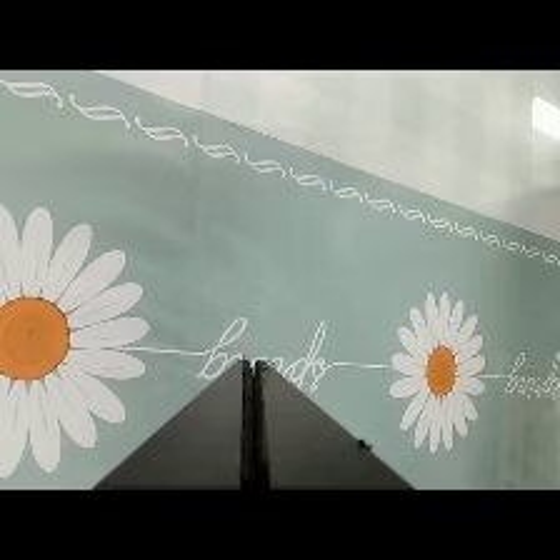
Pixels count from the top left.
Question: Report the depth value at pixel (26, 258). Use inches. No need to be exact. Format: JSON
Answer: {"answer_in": 11}

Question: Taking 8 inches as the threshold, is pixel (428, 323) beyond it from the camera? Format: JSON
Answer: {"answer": true}

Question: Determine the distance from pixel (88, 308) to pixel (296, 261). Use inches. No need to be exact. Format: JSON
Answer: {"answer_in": 5}

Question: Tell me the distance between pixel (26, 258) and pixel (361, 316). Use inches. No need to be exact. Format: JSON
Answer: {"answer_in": 9}

